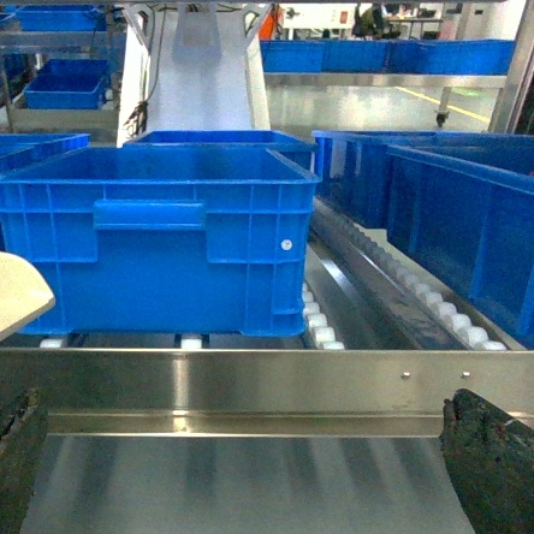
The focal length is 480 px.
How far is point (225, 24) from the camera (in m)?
1.425
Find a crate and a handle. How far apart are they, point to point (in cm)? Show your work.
Crate: at (149, 239), depth ≈ 46.6 cm
Handle: at (112, 215), depth ≈ 44.4 cm
Difference in the image plane ≈ 3.8 cm
Depth difference = 46.6 - 44.4 = 2.2 cm
Distance = √(difference in the image plane² + depth difference²) = √(3.8² + 2.2²) = 4.4 cm
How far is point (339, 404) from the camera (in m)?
0.467
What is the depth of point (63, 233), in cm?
46.5
